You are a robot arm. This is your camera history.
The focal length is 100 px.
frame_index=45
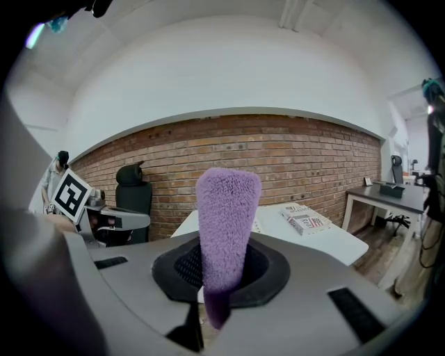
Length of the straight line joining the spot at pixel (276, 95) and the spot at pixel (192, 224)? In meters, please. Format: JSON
{"result_m": 0.987}
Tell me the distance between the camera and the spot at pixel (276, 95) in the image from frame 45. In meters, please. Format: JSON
{"result_m": 0.560}
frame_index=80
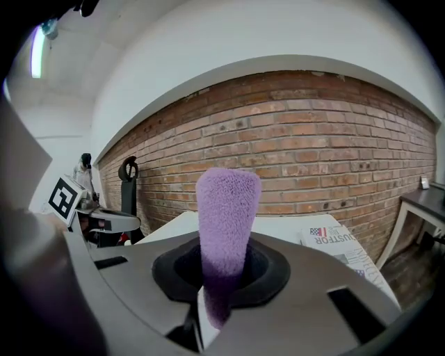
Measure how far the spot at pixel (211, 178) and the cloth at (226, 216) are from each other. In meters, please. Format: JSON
{"result_m": 0.025}
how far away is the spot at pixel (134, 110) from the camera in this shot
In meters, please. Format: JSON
{"result_m": 0.515}
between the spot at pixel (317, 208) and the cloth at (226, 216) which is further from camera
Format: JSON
{"result": "spot at pixel (317, 208)"}
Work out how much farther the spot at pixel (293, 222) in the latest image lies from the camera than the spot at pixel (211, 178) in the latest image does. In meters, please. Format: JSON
{"result_m": 0.314}
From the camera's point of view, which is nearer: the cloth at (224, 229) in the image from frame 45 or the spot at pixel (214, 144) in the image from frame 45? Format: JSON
{"result": "cloth at (224, 229) in the image from frame 45"}
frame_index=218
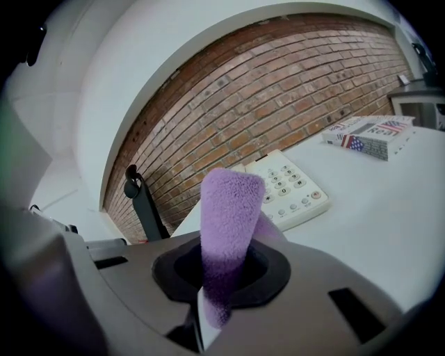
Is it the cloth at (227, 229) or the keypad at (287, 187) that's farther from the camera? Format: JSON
{"result": "keypad"}
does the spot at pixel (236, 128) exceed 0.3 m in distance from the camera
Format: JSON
{"result": true}
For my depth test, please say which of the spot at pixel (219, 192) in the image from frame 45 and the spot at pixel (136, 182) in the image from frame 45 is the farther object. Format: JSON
{"result": "spot at pixel (136, 182) in the image from frame 45"}
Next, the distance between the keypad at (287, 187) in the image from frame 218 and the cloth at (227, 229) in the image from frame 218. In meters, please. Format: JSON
{"result_m": 0.144}
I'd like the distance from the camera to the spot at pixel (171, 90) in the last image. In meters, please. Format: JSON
{"result_m": 0.473}
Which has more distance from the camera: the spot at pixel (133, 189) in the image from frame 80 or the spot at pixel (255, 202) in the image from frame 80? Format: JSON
{"result": "spot at pixel (133, 189) in the image from frame 80"}
